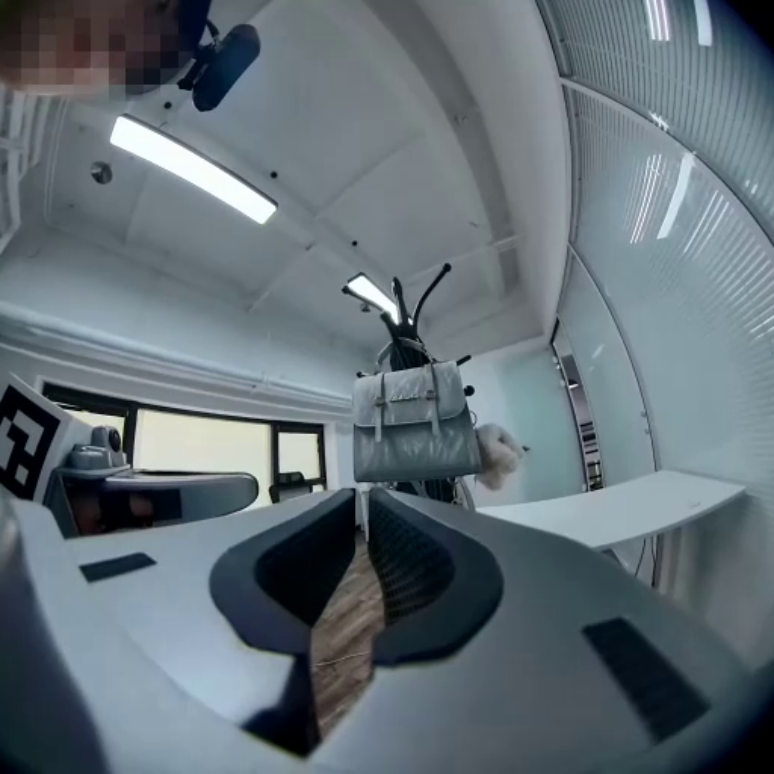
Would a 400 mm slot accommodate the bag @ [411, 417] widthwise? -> Yes
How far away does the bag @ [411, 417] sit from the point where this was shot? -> Roughly 347 mm
